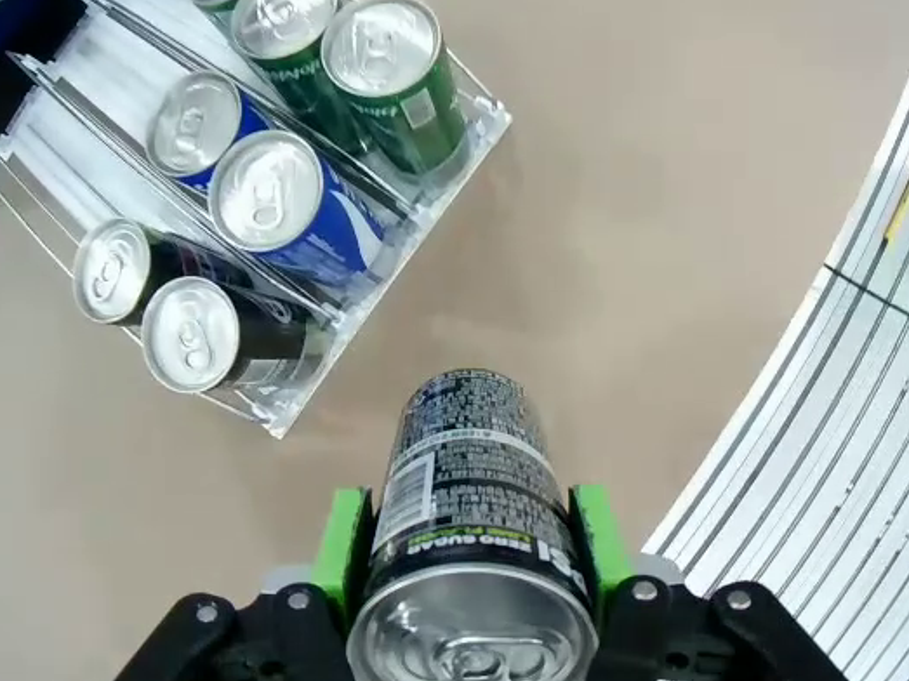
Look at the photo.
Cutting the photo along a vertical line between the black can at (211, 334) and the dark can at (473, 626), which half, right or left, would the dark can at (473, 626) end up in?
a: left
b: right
b: right
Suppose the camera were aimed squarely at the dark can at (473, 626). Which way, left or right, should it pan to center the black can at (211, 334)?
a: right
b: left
b: left
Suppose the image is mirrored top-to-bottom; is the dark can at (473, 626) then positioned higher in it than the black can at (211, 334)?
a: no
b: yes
b: yes
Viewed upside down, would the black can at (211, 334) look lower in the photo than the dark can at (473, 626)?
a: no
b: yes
b: yes
